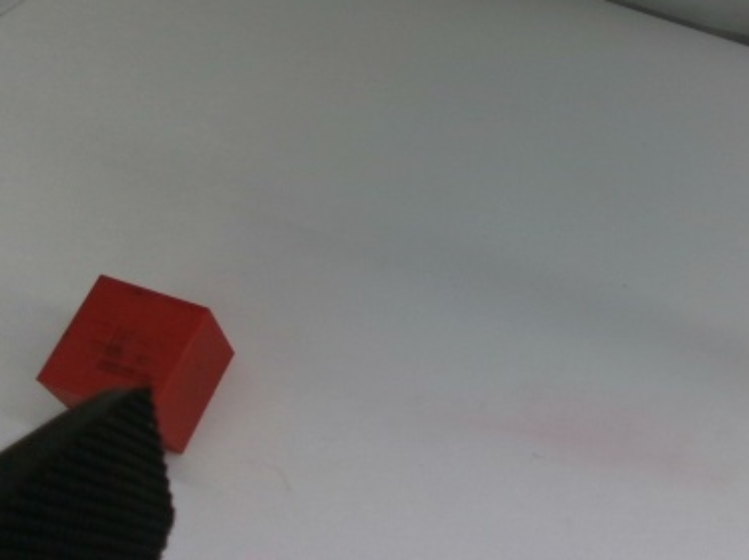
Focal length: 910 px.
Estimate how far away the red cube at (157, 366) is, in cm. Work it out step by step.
Real size: about 6.6 cm
Edges: (71, 323), (211, 393)
Size in pixels = sqrt((211 - 71)^2 + (393 - 323)^2) = 157 px
Depth = focal length * real size / size in pixels = 910 * 6.6 / 157 = 38.3 cm
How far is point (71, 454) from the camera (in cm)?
9.6
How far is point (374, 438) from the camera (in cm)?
41.0
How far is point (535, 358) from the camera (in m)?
0.433
